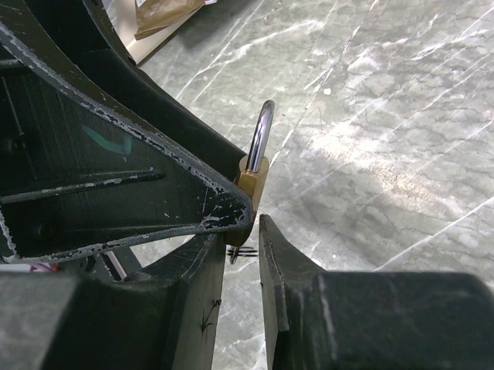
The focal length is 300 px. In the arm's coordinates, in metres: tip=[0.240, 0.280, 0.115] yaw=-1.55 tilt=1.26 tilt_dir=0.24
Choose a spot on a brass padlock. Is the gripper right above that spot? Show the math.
Brass padlock: pixel (255, 165)
Where the gripper would land: (241, 221)
Offset right in the image: about 0.029 m
Offset up in the image: about 0.012 m
Image right, in the arm's axes = (cos(yaw), sin(yaw)) = (cos(-1.55), sin(-1.55)) = (0.021, -1.000)
Image up, in the arm's axes = (-sin(yaw), cos(yaw)) = (1.000, 0.021)
Move = offset right * image right + offset up * image up = 0.029 * (0.021, -1.000) + 0.012 * (1.000, 0.021) = (0.013, -0.029) m
Target = tip + move = (0.240, 0.280) + (0.013, -0.029) = (0.253, 0.251) m
Distance to move = sqrt(0.013^2 + (-0.029)^2) = 0.032 m
Lined up (within 0.02 m)? 0.032 >= 0.02, so no
